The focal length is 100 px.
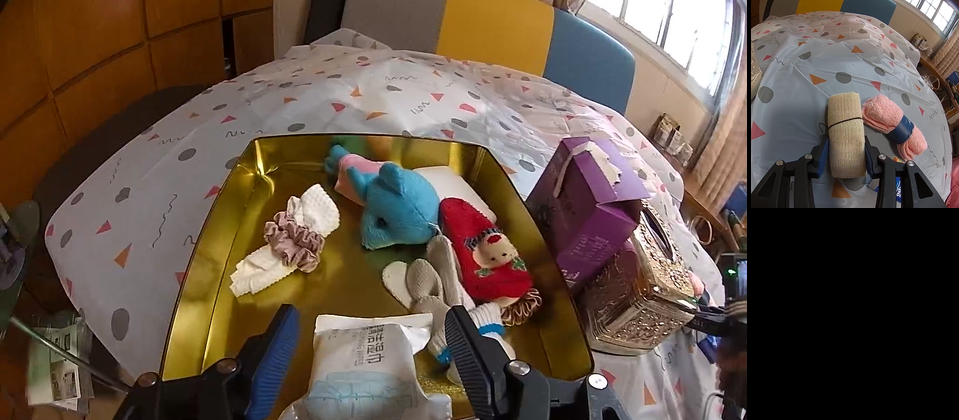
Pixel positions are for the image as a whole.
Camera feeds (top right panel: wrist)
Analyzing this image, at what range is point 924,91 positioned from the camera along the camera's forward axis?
11.25 inches

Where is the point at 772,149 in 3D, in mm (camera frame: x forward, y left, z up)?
(82, 106, -57)

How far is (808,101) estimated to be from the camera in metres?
0.137

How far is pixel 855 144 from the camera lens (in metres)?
0.098

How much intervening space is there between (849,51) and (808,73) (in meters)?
0.116

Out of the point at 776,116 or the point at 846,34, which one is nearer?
the point at 776,116

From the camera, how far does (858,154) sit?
0.306 feet

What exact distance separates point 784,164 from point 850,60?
229 millimetres

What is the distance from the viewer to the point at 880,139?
14.3cm

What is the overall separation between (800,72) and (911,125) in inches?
8.33

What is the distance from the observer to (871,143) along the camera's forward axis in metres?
0.134

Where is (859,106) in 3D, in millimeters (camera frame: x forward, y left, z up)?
(124, -6, -4)

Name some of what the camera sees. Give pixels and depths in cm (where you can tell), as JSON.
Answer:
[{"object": "beige mesh roll", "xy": [845, 132]}, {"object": "rolled pink towel", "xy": [888, 115], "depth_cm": 12.4}]

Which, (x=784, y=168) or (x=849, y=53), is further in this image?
(x=849, y=53)

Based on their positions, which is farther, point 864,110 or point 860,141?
point 864,110

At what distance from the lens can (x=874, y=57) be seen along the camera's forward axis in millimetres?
248

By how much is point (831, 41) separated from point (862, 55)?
0.113 meters

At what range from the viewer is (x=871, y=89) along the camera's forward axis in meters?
0.191
